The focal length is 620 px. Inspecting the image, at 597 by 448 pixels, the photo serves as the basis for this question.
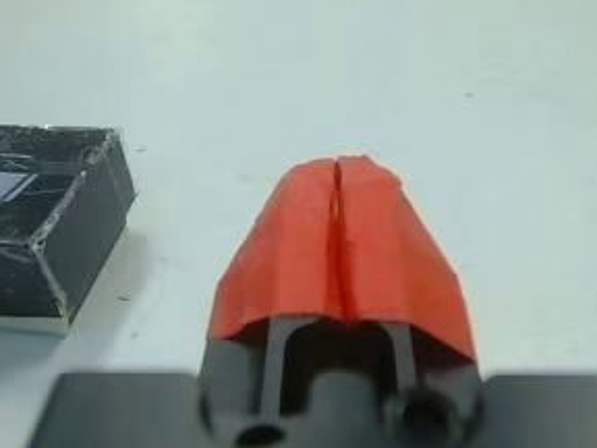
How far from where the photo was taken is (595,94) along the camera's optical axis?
0.29 m

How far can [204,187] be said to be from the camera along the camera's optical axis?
0.22 m

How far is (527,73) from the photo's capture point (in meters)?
0.31

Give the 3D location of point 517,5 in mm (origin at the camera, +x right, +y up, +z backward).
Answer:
(135, 135, -375)

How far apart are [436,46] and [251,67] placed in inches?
3.95

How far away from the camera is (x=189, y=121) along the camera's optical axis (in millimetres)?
256

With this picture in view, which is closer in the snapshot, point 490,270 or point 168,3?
point 490,270

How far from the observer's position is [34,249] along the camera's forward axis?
15.3cm

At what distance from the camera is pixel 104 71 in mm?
283

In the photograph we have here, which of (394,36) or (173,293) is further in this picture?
(394,36)

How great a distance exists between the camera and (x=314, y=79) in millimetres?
289

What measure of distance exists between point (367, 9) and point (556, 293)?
22.6cm

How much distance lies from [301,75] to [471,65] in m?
0.09

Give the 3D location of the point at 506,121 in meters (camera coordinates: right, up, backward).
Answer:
(0.092, 0.045, -0.269)

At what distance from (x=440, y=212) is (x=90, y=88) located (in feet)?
0.52

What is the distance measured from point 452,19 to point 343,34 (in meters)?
0.07

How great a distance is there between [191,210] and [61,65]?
0.404 ft

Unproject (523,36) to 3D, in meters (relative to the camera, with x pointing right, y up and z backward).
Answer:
(0.125, 0.104, -0.339)

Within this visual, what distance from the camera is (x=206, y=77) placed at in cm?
28.5

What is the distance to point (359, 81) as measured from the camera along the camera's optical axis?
289 mm

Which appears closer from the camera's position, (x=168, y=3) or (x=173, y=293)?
(x=173, y=293)
